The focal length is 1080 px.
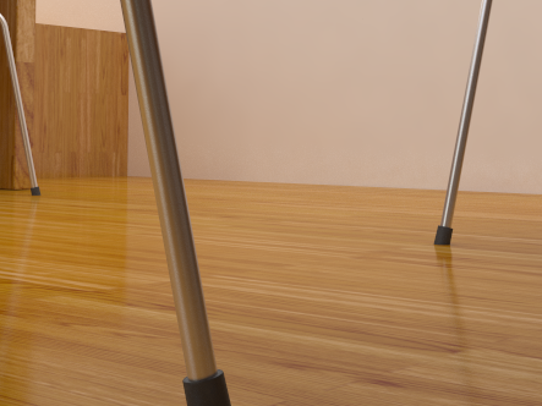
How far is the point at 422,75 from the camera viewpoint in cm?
250

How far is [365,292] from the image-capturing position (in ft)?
2.65

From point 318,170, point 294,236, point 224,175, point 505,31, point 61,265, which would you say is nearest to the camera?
point 61,265

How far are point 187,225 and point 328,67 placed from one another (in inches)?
89.7

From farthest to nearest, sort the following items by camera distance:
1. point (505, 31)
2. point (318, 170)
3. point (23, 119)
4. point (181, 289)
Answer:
point (318, 170) → point (505, 31) → point (23, 119) → point (181, 289)

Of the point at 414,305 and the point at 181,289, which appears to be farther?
the point at 414,305

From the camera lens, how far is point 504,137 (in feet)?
7.79

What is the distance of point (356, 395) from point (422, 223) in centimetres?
101

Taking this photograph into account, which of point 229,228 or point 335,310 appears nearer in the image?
point 335,310

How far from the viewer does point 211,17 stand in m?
2.92

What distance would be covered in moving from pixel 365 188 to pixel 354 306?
1.76 meters

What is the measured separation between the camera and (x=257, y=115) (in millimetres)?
2827

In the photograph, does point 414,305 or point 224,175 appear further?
point 224,175

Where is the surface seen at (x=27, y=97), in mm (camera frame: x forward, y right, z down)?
(2264, -511, -222)

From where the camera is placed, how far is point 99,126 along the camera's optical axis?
3061 mm

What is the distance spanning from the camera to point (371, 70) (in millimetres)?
2590

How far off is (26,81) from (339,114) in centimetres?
79

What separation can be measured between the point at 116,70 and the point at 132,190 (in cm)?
87

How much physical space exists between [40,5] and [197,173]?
0.86 metres

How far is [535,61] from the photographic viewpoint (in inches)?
91.2

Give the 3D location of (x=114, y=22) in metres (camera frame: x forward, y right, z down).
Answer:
(3.17, -0.46, -0.53)

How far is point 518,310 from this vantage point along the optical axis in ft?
2.42

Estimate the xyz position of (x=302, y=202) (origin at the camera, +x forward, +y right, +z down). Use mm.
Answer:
(1939, 57, -2)
